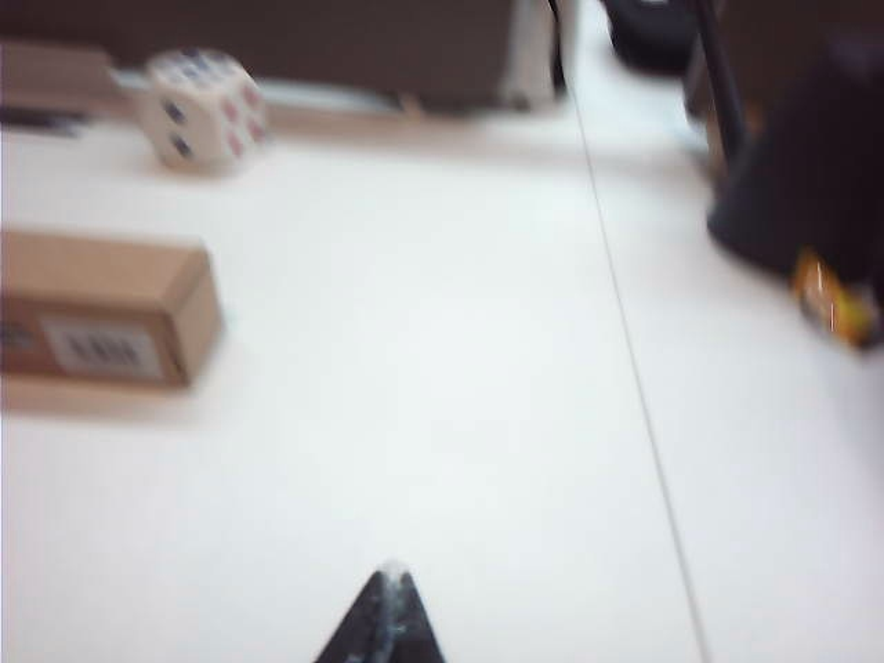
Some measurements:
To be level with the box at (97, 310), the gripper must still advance 0.230m.
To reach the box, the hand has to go left.
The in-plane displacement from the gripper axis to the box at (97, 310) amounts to 0.186m to the left and 0.087m down.
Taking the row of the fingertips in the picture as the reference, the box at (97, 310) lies above it.
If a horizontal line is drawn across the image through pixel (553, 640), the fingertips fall above it.
